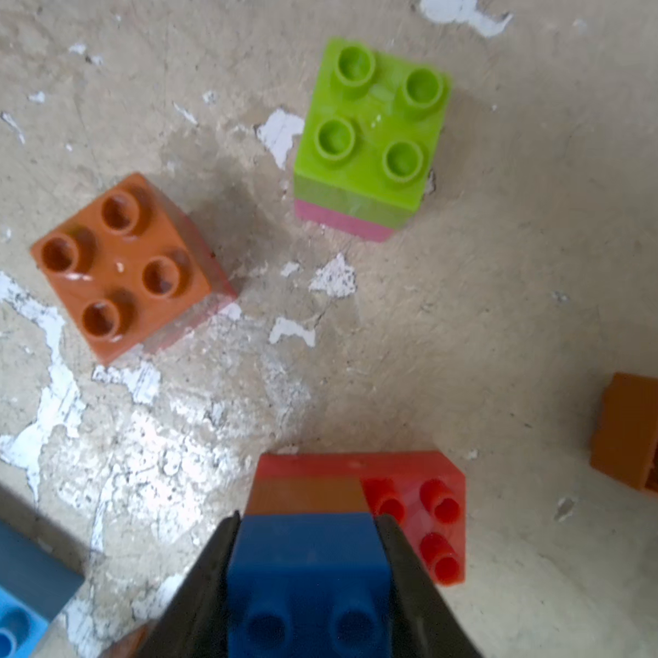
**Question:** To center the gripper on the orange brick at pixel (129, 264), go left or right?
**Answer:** Left

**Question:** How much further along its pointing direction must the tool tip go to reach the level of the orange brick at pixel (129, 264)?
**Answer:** 2.1 cm

